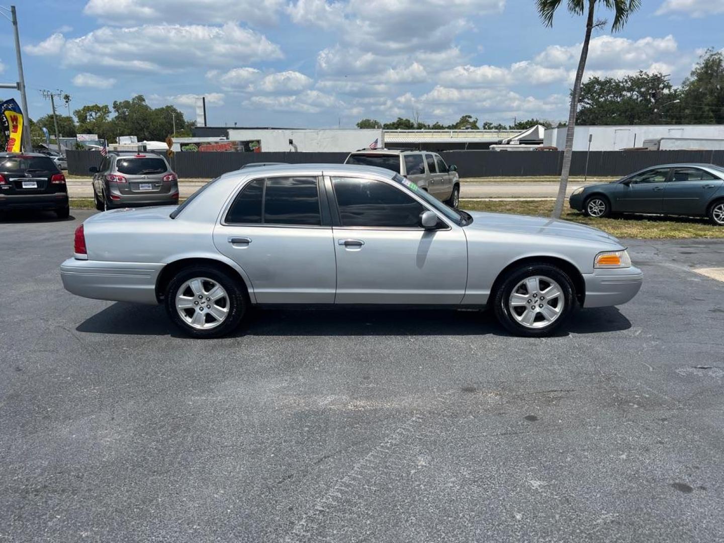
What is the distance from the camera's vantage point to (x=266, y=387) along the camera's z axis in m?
4.29

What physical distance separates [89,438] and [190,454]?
2.32 ft

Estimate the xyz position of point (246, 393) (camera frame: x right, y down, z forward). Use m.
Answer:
(-0.85, 0.90, 4.19)

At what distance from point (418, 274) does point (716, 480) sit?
108 inches

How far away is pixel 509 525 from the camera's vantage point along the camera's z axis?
272 centimetres

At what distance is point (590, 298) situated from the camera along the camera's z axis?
17.5 ft

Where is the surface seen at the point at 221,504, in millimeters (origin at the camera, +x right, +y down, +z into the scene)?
(-711, 1179, 2885)

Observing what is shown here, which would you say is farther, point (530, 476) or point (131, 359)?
point (131, 359)

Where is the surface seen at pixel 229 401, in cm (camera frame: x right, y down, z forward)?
(-95, 93, 406)

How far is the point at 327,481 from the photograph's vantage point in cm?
309

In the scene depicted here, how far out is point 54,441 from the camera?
3502mm

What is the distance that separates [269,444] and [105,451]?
964mm

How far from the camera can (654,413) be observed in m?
3.88

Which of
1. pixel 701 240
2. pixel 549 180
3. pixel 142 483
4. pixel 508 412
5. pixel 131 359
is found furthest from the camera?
pixel 549 180

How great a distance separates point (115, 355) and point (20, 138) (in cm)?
2338

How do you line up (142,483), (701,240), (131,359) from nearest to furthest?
(142,483)
(131,359)
(701,240)

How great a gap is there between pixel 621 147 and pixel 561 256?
4379cm

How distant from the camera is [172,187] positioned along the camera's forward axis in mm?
15016

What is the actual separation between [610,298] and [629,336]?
1.45 ft

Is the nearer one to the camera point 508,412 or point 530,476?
point 530,476

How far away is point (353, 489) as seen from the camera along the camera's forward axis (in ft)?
9.90

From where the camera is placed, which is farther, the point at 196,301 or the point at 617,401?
the point at 196,301

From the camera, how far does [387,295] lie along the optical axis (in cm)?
524
